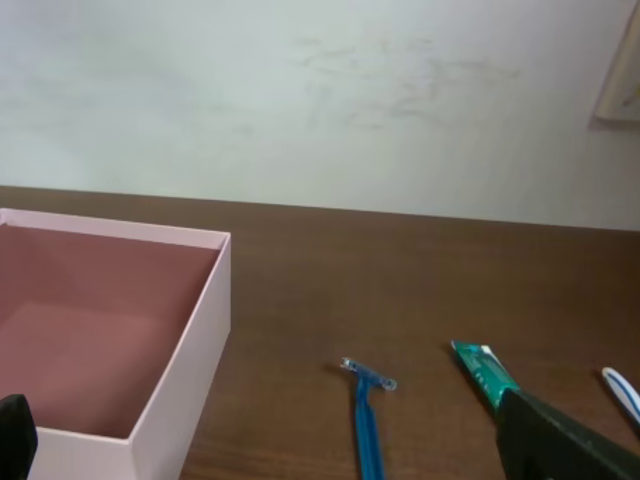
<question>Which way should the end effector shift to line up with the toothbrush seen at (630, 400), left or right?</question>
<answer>Right.</answer>
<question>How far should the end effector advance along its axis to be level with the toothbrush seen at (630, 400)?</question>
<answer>178 millimetres.</answer>
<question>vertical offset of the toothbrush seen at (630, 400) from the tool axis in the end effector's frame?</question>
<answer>158 millimetres down.</answer>
